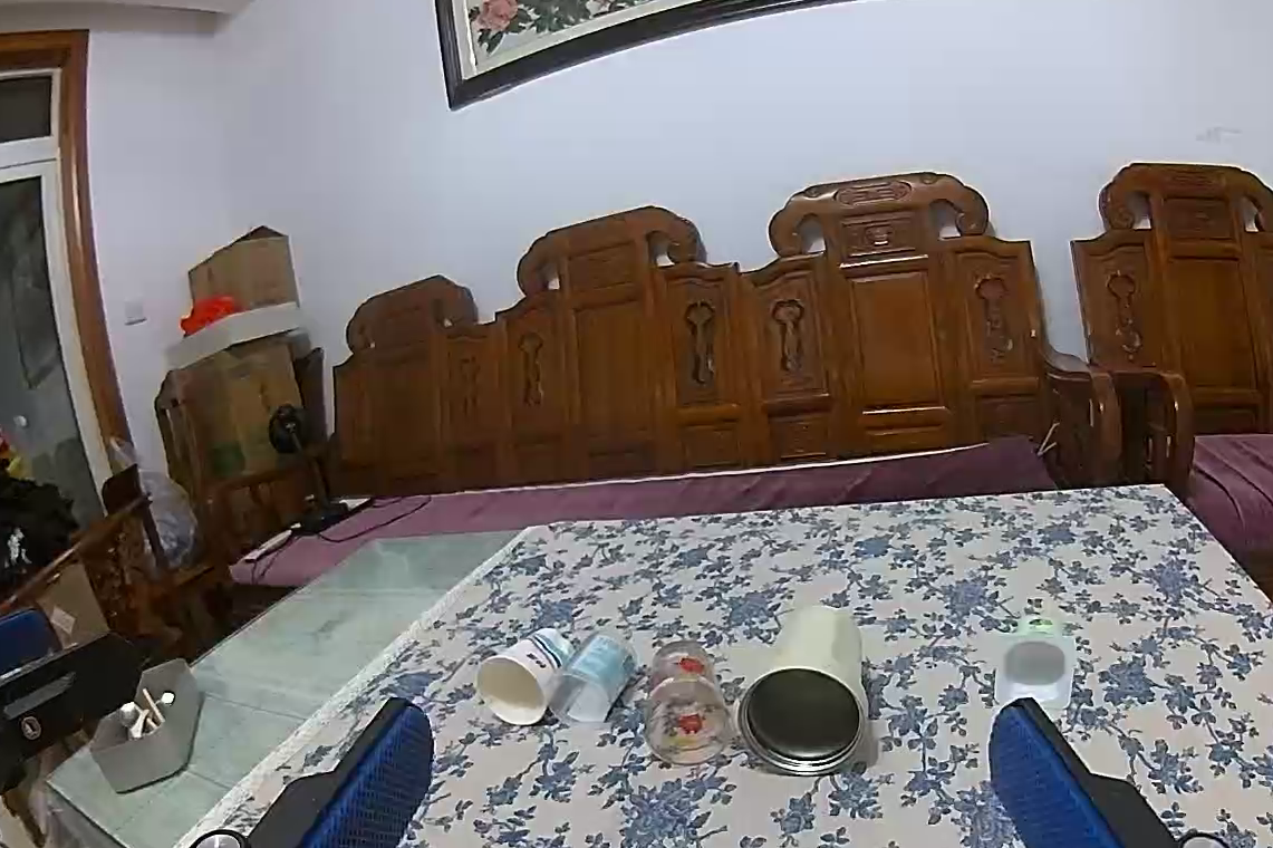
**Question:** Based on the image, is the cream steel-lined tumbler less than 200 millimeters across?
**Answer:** Yes.

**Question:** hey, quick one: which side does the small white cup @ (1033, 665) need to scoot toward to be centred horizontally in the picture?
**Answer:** Left.

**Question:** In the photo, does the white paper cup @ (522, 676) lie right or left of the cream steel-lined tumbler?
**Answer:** Left.

